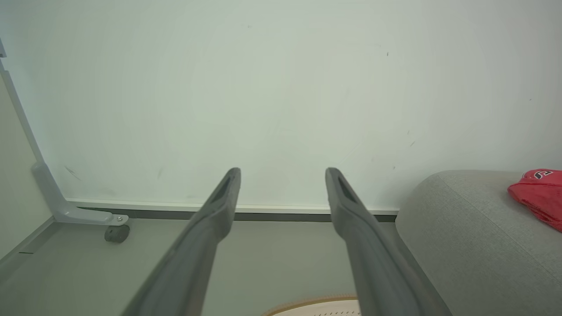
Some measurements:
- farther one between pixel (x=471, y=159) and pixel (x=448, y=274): pixel (x=471, y=159)
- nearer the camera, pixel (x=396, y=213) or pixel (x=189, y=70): pixel (x=189, y=70)
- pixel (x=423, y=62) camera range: 547 mm
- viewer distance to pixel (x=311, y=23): 484 mm
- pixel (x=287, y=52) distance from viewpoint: 511 mm
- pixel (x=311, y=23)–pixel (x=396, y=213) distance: 707 mm
